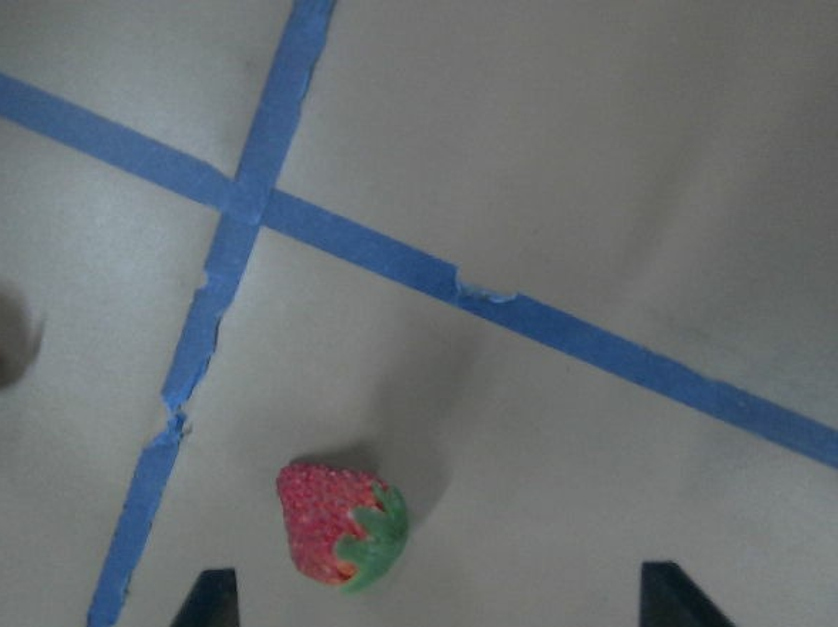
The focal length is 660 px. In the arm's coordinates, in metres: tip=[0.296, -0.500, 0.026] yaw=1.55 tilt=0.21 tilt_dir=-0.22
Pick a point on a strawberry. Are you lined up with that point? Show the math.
Strawberry: pixel (346, 519)
Where the gripper would land: (432, 510)
Gap right in the image ≈ -0.022 m
Gap up in the image ≈ 0.014 m
Image right, in the arm's axes = (cos(yaw), sin(yaw)) = (cos(1.55), sin(1.55)) = (0.021, 1.000)
Image up, in the arm's axes = (-sin(yaw), cos(yaw)) = (-1.000, 0.021)
Move = gap right * image right + gap up * image up = -0.022 * (0.021, 1.000) + 0.014 * (-1.000, 0.021) = (-0.014, -0.022) m
New position = tip + move = (0.296, -0.500) + (-0.014, -0.022) = (0.282, -0.522) m
Distance to move = sqrt((-0.014)^2 + (-0.022)^2) = 0.026 m
Lined up (within 0.02 m)? 0.026 >= 0.02, so no
